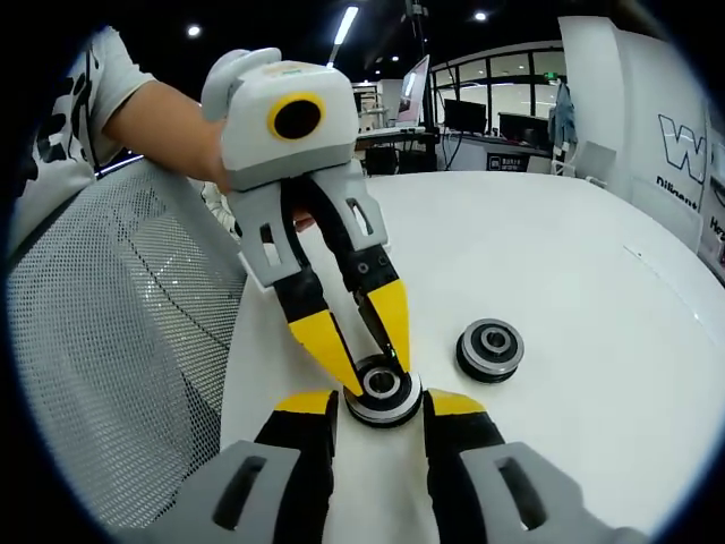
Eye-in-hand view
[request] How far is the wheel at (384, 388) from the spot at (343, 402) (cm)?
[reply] 3.1 cm
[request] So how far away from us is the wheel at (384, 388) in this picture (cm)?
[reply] 11.6 cm
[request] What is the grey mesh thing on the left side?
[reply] A chair back
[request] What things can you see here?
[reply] Grippers, small wheels, white table, mesh chair, monitors, person's arm
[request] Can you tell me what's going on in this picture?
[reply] A person uses a hand-held gripper with yellow tips on a small round metal-and-black wheel on a white table, while another gripper's jaws reach in from the bottom edge.
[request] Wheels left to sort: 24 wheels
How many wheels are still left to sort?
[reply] There are 24 wheels left to sort.
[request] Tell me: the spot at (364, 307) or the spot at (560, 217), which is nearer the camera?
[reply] the spot at (364, 307)
